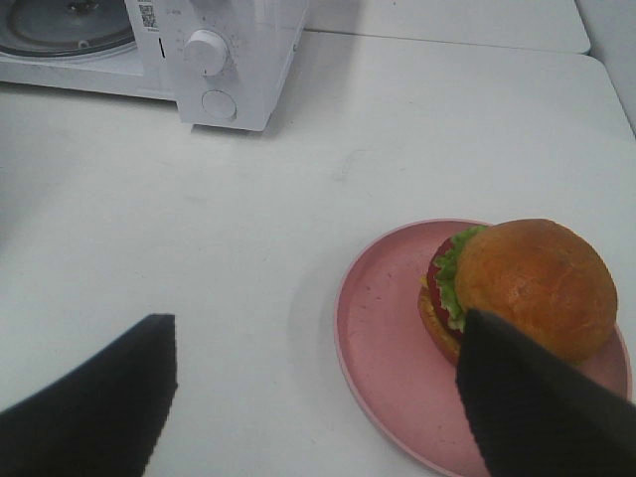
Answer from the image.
tool tip to the pink plate at pixel x=383, y=329:
272 mm
tool tip to the burger at pixel x=527, y=283:
222 mm
